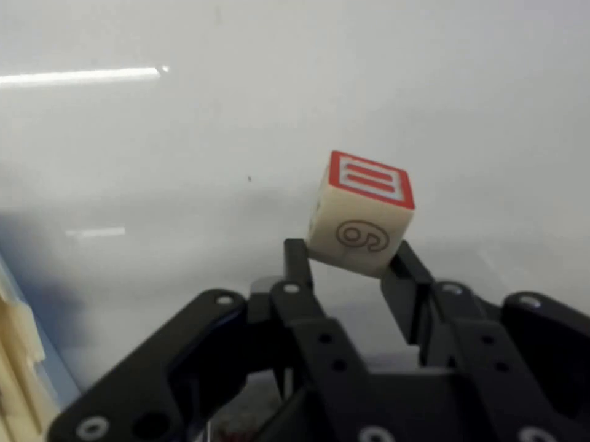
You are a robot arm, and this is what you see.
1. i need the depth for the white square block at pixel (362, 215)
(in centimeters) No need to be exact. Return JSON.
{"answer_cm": 15}
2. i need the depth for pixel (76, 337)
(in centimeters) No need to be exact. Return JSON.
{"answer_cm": 25}
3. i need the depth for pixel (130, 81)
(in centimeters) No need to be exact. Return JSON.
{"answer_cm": 20}
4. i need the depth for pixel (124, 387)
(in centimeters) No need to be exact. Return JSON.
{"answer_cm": 9}
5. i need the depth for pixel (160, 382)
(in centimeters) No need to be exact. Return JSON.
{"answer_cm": 9}
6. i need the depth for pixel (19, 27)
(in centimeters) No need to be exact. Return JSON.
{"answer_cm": 18}
